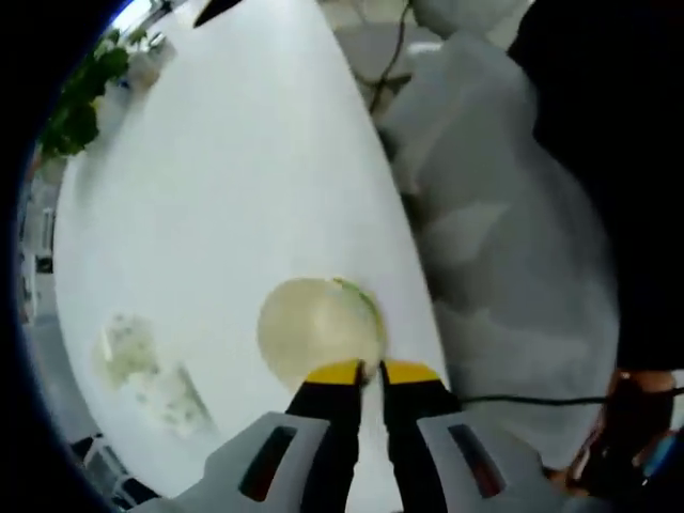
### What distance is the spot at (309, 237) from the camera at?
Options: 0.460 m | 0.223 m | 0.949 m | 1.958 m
0.223 m

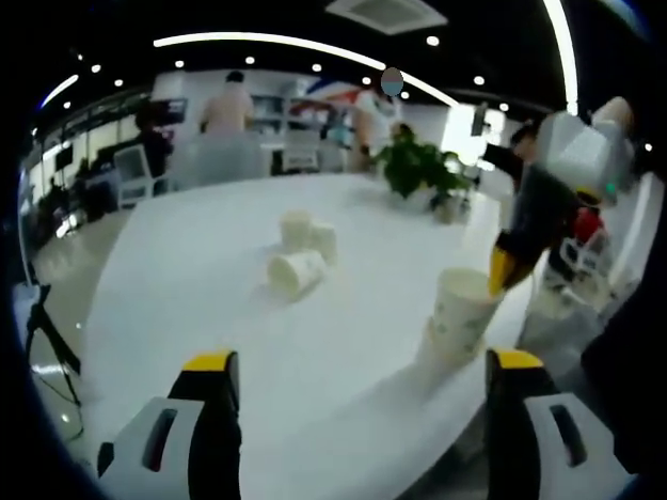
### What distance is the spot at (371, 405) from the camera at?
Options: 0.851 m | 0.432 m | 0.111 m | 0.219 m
0.219 m

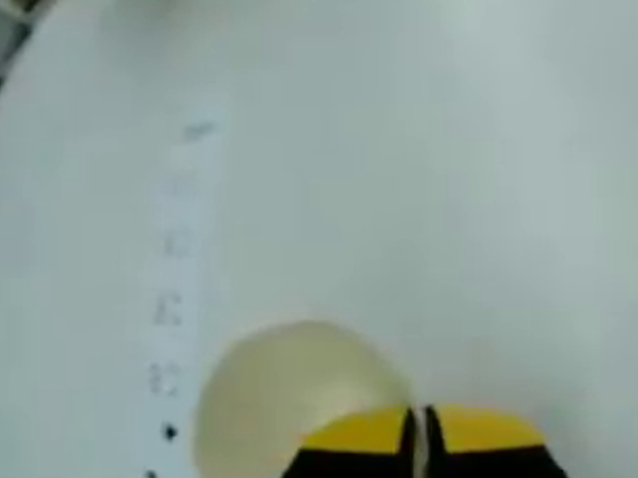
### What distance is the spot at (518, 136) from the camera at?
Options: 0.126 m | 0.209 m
0.209 m

